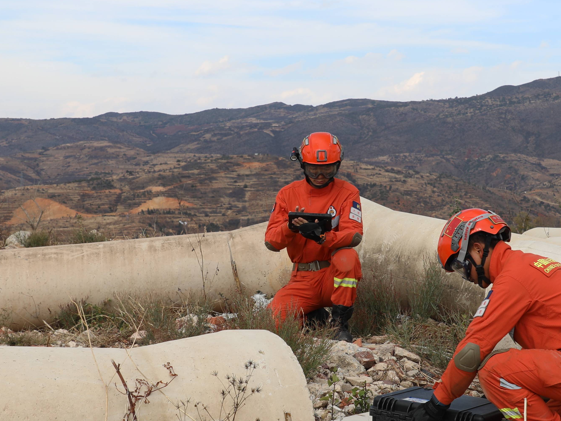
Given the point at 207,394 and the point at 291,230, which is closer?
the point at 207,394

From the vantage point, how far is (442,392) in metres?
4.49

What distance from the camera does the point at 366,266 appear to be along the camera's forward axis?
836 cm

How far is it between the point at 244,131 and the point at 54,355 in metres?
54.7

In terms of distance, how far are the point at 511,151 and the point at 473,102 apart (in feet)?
33.3

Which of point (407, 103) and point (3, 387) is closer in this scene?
point (3, 387)

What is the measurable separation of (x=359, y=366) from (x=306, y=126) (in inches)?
2144

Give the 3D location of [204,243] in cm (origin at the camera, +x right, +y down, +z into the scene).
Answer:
(-71, 31, 868)

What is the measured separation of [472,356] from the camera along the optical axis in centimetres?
435

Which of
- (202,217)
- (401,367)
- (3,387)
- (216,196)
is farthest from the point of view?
(216,196)

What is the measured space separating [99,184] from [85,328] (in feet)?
80.9

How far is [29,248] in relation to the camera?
8.47m

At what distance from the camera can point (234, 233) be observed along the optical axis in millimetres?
8805

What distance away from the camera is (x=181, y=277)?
8522 mm

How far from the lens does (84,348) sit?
3.54 metres

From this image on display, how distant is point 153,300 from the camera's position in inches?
332

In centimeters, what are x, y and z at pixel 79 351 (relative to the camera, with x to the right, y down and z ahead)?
(-75, 52, 346)

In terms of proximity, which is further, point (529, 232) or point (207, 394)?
point (529, 232)

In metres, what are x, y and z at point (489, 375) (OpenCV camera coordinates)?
(1.08, 0.85, 4.62)

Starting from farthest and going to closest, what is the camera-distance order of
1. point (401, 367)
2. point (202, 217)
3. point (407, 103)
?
point (407, 103), point (202, 217), point (401, 367)

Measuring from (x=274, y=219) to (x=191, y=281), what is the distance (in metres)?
1.38

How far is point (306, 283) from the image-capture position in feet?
24.9

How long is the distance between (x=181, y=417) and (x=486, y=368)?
2011 millimetres
